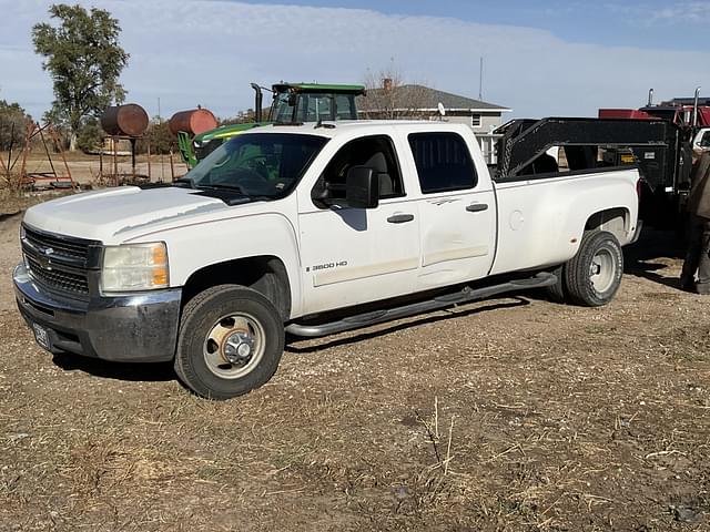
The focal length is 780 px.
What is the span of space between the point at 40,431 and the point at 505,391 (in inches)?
124

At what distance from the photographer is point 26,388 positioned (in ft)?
18.5

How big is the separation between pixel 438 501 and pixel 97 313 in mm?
2391

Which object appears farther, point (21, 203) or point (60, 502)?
point (21, 203)

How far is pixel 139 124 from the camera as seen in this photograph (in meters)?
22.8

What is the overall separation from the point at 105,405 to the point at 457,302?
9.97ft

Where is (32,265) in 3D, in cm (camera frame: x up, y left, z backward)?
(0, 230, -557)

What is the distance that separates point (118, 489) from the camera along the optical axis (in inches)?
162

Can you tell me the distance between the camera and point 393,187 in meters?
6.25

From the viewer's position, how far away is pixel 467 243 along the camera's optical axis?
6609 millimetres

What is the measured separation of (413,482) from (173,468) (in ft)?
4.41

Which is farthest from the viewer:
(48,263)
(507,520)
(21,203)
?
(21,203)

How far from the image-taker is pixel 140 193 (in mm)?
6023

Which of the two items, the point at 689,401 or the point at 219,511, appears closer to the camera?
the point at 219,511

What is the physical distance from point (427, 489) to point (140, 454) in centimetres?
168

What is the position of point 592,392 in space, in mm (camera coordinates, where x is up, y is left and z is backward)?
(-912, -1709, -5602)

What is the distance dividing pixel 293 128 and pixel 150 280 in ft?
7.08

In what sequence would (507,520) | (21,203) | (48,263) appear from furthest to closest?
1. (21,203)
2. (48,263)
3. (507,520)

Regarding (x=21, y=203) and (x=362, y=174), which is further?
(x=21, y=203)

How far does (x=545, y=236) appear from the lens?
7.29 metres

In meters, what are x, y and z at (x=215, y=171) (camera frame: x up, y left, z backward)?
(0.78, 1.14, -6.40)

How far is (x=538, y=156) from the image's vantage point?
26.8 feet

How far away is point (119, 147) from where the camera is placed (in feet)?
164
